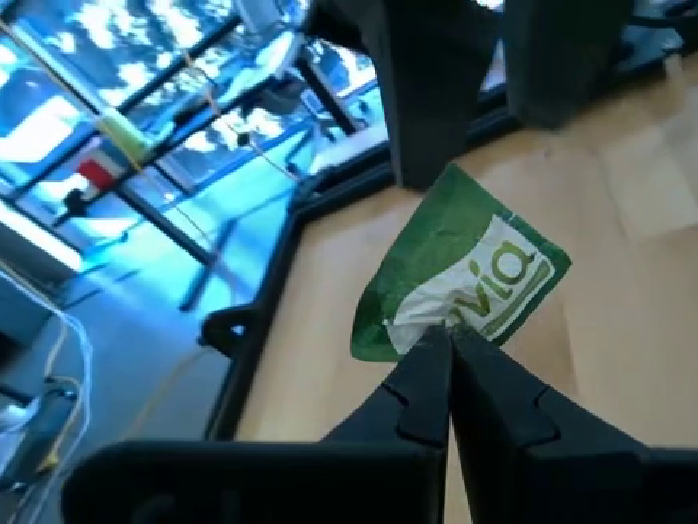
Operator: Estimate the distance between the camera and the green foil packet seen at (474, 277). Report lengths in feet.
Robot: 0.4
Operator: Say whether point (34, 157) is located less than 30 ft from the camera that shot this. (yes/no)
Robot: Yes.
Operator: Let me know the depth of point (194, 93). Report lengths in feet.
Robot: 6.8
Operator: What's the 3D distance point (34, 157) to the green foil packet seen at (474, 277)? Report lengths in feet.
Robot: 14.9
